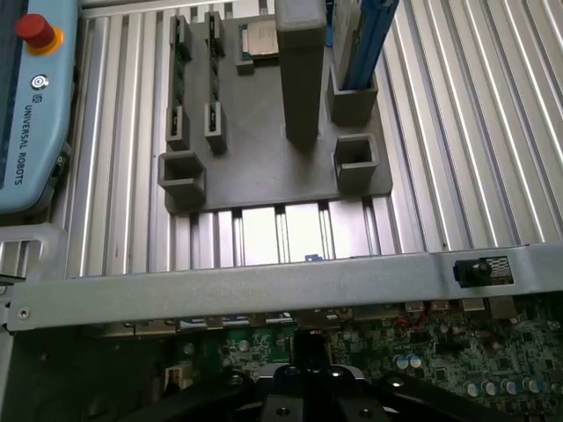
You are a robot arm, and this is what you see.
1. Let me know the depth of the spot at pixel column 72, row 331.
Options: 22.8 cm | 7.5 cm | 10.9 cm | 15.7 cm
15.7 cm
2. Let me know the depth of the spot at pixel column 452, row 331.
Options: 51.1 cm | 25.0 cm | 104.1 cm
25.0 cm
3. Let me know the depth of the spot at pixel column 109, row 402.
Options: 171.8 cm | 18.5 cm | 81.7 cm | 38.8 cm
18.5 cm
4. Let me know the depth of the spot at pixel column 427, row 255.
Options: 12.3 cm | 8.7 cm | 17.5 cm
12.3 cm
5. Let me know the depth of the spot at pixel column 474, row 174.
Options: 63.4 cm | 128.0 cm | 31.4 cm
31.4 cm
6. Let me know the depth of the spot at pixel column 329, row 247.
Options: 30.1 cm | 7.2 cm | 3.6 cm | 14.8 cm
30.1 cm
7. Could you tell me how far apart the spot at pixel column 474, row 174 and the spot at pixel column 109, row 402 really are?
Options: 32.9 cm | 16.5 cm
32.9 cm
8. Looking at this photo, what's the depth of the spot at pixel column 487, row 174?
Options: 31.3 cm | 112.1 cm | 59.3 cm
31.3 cm
